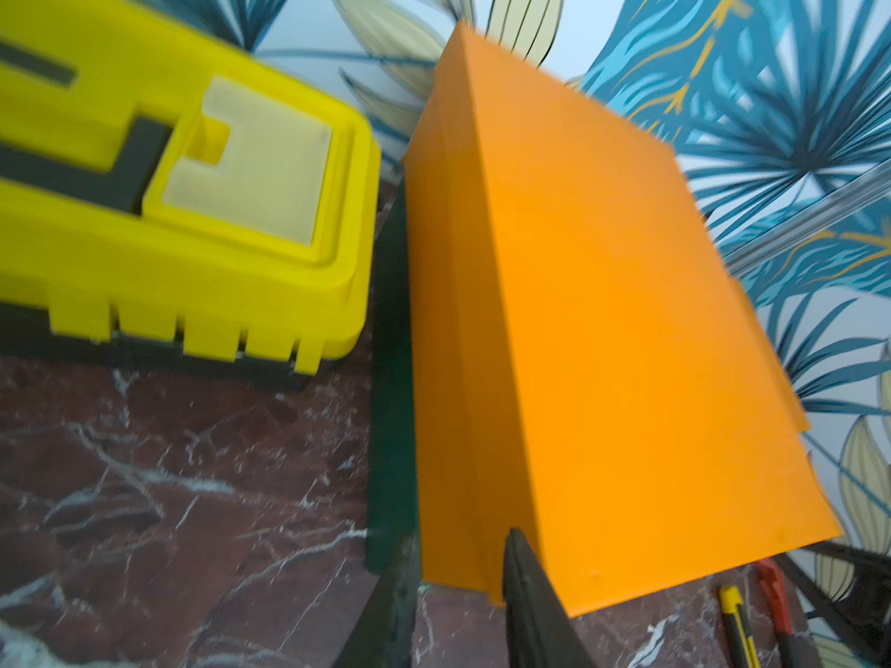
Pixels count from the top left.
Relative to my gripper, is the yellow toolbox near (152,184) on the left or the right? From what I can see, left.
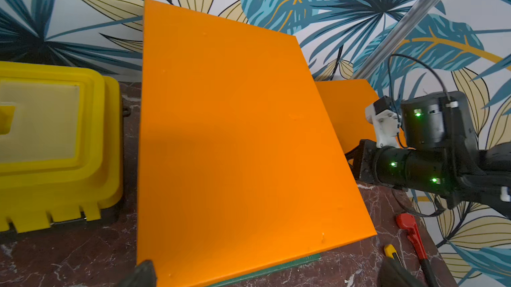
Relative to my gripper, is the orange box near (251,200) on the left or the right? From what I can see, left.
